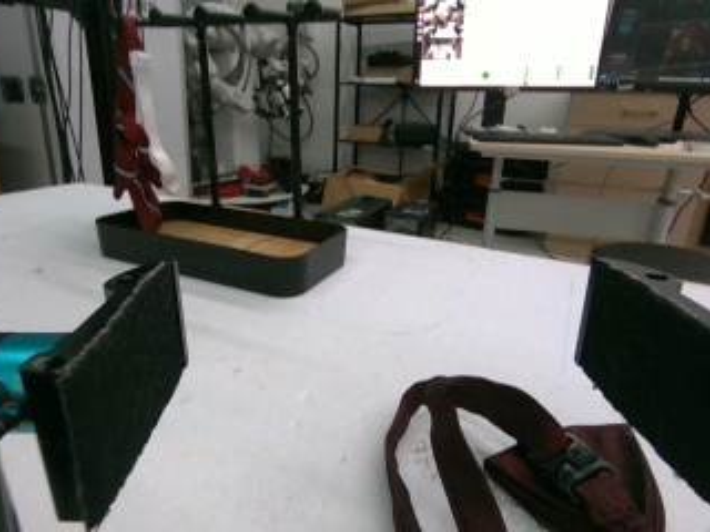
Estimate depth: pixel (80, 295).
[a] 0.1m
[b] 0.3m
[b]
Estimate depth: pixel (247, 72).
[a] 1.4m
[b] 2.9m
[b]
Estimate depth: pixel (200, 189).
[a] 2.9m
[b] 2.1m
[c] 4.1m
[a]
